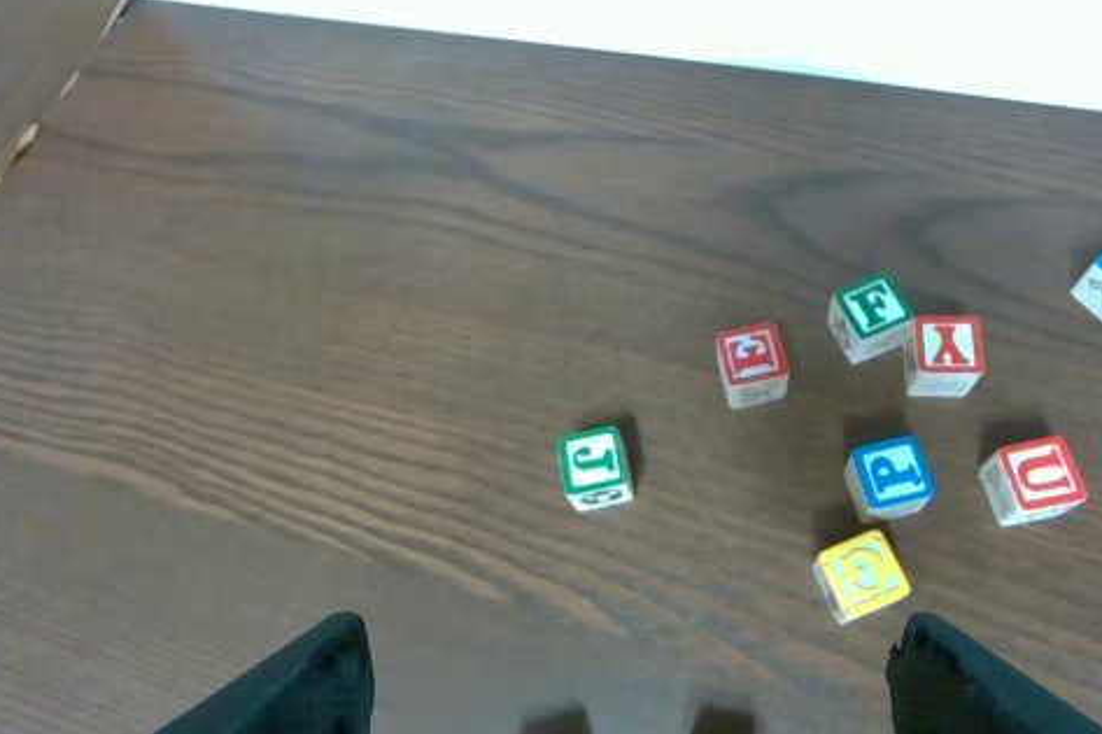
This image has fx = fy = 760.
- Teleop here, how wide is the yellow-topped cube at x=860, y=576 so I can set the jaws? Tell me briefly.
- That'd be about 3.3 cm.
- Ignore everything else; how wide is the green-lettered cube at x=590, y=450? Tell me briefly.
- Just about 3.0 cm.
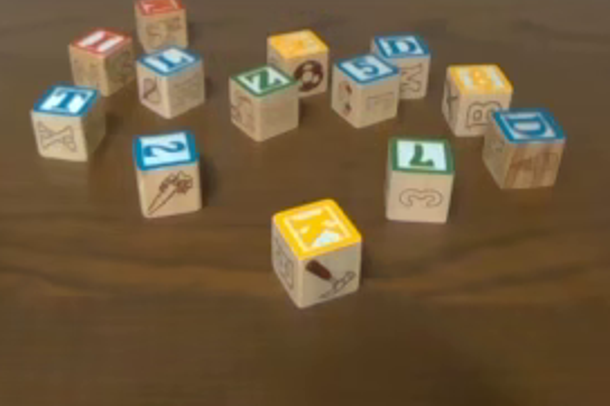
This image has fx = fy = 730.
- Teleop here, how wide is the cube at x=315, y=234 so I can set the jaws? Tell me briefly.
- That'd be about 4.1 cm.
